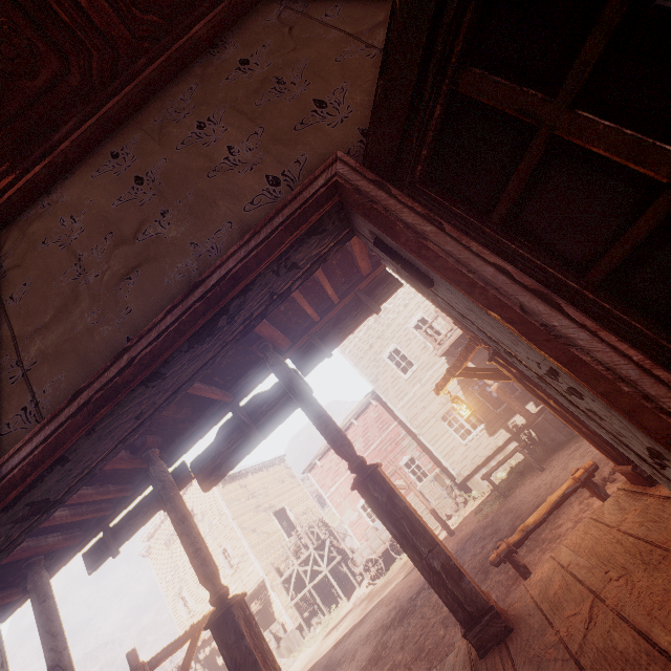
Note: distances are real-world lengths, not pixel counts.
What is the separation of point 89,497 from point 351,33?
17.5 ft

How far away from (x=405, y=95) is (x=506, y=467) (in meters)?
16.1

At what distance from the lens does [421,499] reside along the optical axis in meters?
12.7

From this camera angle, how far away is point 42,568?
13.9ft

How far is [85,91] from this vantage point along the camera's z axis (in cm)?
194

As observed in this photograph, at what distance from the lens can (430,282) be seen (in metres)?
1.20

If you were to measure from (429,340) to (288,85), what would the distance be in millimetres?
11903

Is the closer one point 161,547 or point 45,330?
point 45,330

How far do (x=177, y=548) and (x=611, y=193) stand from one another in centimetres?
3198

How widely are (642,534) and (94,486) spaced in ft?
18.5

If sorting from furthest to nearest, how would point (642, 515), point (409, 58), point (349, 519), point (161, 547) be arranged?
point (161, 547)
point (349, 519)
point (642, 515)
point (409, 58)

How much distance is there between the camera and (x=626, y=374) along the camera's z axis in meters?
0.80

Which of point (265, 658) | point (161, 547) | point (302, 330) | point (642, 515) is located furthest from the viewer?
point (161, 547)

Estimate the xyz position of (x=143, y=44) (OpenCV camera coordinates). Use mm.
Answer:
(-1123, -1699, 1959)

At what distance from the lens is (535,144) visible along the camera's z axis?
831 mm

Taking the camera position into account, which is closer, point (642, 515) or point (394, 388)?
point (642, 515)

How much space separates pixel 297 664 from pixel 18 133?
70.8 feet

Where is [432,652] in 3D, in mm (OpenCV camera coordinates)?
(1769, 5786, 6121)

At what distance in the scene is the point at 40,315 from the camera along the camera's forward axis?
5.31 ft

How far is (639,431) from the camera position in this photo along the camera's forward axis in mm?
854

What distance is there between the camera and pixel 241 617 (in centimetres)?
339

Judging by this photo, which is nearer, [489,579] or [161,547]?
[489,579]

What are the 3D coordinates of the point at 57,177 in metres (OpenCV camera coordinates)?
(-1.62, -0.92, 1.95)
